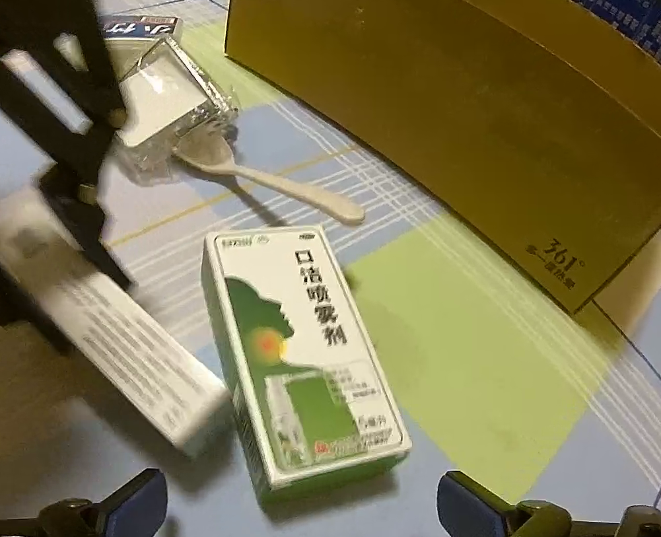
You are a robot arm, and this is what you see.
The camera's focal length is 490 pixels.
What's the camera depth reading for the pale plastic spoon?

The pale plastic spoon sits about 25.1cm away.

is there a long brown cardboard box here
Reply YES or NO.

YES

How far back from the lens is the green spray box?

The depth is 18.8cm.

